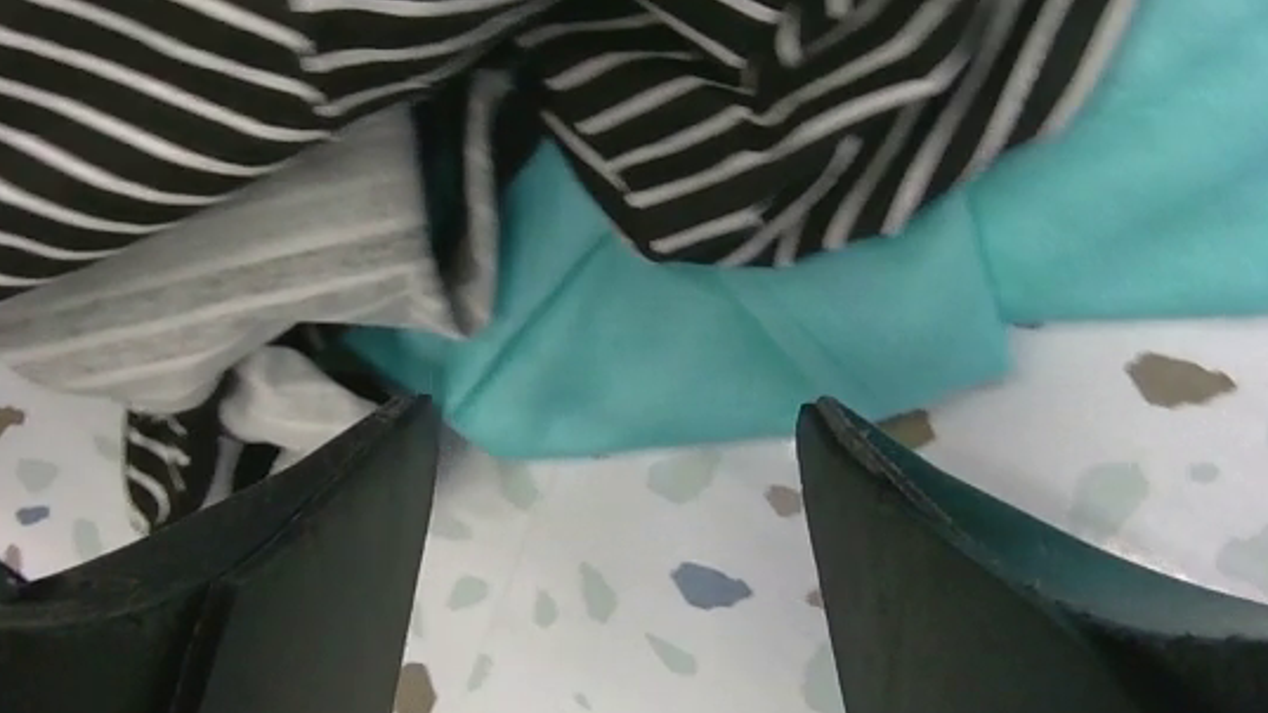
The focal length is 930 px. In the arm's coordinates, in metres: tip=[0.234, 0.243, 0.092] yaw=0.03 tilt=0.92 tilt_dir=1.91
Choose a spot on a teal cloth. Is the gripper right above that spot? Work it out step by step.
Teal cloth: pixel (1198, 190)
Where the gripper would land: (726, 382)
Gap right in the image ≈ 0.091 m
Gap up in the image ≈ 0.039 m
Image right, in the arm's axes = (cos(yaw), sin(yaw)) = (cos(0.03), sin(0.03)) = (1.000, 0.030)
Image up, in the arm's axes = (-sin(yaw), cos(yaw)) = (-0.030, 1.000)
Move = gap right * image right + gap up * image up = 0.091 * (1.000, 0.030) + 0.039 * (-0.030, 1.000) = (0.090, 0.042) m
Goal = tip + move = (0.234, 0.243) + (0.090, 0.042) = (0.324, 0.285) m
Length of the move = sqrt(0.090^2 + 0.042^2) = 0.099 m
Lined up (within 0.02 m)? 0.099 >= 0.02, so no
